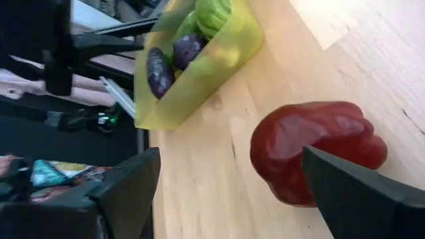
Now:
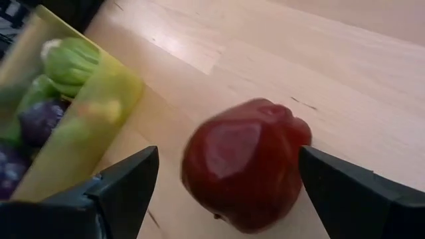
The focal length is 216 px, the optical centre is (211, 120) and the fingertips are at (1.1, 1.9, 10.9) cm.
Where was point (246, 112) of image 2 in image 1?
[321, 113]
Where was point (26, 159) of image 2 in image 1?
[172, 76]
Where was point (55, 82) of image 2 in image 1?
[199, 22]
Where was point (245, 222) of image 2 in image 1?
[279, 193]
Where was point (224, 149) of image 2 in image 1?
[282, 138]
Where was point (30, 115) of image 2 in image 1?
[180, 45]
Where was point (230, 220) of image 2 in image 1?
[269, 187]
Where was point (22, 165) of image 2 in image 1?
[169, 80]
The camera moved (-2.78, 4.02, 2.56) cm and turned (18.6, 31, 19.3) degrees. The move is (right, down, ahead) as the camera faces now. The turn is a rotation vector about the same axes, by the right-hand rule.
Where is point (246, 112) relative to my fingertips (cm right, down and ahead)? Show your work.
Same point in image 1: (321, 113)
Lens distortion: small
With the camera's turn undone = (321, 113) rotated by (-18.6, -31, -19.3) degrees = (202, 168)
Disparity in y = 168 - 112 = 56 px
Pixels from centre = 168 - 120 = 48 px
Depth = (focal length · move down - pixels from centre · move ahead) / disparity = (216 · 4.02 - 48 · 2.56) / 56 = (868.32 - 122.88) / 56 = 745.44 / 56 = 13.3 cm
Right of the camera = (x - centre x) · depth / focal length = (246 - 211) · 13.3 / 216 = 2.2 cm
Down from the camera = (y - centre y) · depth / focal length = (112 - 120) · 13.3 / 216 = -0.5 cm
Offset = (right, down, depth) - fingertips = (2.2, -0.5, 13.3) - (1.1, 1.9, 10.9) = (1.1, -2.4, 2.4) cm
Between the fingers? no
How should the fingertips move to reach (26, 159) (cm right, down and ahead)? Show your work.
Same point in image 1: (172, 76)
Lens distortion: small
With the camera's turn undone = (172, 76) rotated by (-18.6, -31, -19.3) degrees = (19, 190)
Disparity in y = 190 - 159 = 31 px
Pixels from centre = 190 - 120 = 70 px
Depth = (focal length · move down - pixels from centre · move ahead) / disparity = (216 · 4.02 - 70 · 2.56) / 31 = (868.32 - 179.2) / 31 = 689.12 / 31 = 22.2 cm
Right of the camera ≈ -19.2 cm
Down from the camera ≈ 4.1 cm
Offset = (right, down, depth) - fingertips = (-19.2, 4.1, 22.2) - (1.1, 1.9, 10.9) = (-20.3, 2.2, 11.3) cm
Between the fingers? no
